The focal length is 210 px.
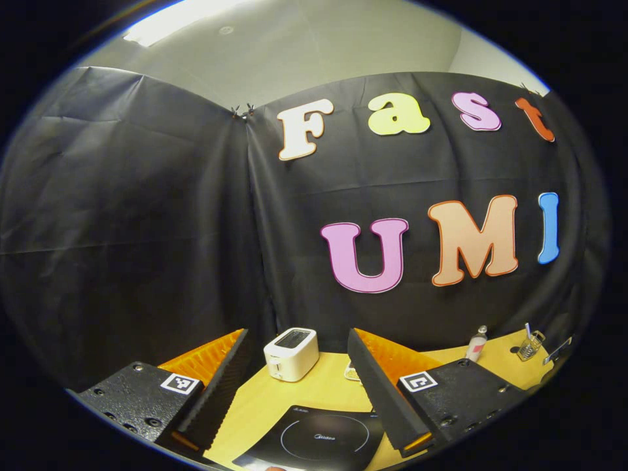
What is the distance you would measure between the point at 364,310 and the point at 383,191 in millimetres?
481

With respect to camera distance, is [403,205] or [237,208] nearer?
[403,205]

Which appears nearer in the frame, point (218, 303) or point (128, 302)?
point (128, 302)

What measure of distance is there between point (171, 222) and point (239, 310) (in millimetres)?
448

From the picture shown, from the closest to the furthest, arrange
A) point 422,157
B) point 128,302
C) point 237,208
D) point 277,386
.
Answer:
point 128,302 → point 277,386 → point 422,157 → point 237,208

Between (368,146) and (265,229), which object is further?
(265,229)

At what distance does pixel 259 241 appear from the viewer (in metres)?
0.895

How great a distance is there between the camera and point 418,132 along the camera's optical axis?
59.5 cm

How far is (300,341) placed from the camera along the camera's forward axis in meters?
0.605

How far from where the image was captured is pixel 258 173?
87.8 cm

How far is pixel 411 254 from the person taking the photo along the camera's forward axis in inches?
24.82

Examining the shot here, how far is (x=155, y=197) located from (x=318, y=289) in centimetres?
68.0

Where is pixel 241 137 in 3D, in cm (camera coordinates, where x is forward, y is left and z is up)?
(87.3, 34.2, 54.5)

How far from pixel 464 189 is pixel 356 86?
64.3 centimetres

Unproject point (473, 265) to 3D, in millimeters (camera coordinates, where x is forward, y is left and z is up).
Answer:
(530, -525, -108)

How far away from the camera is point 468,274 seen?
0.542 meters

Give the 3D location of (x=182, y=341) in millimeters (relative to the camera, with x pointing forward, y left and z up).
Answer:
(471, 397, -374)

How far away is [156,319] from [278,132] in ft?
3.087

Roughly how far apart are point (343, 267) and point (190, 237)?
538 mm

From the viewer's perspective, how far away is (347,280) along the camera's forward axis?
72.6 centimetres

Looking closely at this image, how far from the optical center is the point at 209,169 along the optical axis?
2.260ft

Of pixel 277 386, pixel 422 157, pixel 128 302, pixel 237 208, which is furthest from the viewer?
pixel 237 208

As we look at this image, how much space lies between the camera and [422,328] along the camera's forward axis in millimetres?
608
